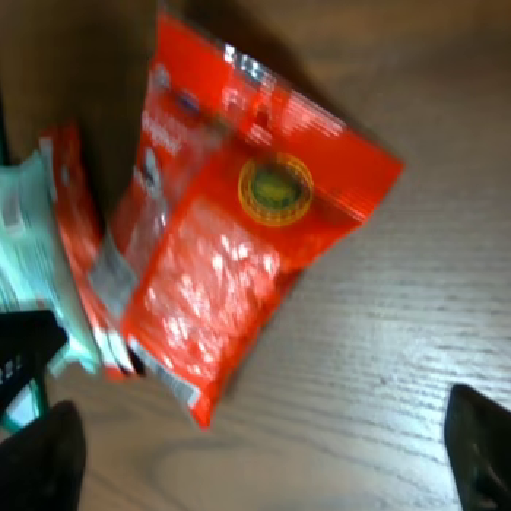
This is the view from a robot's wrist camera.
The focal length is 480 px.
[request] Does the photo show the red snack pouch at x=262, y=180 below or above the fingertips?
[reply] above
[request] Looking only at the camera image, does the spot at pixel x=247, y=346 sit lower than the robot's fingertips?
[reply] no
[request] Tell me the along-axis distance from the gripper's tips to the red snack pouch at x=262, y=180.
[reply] 10.7 cm
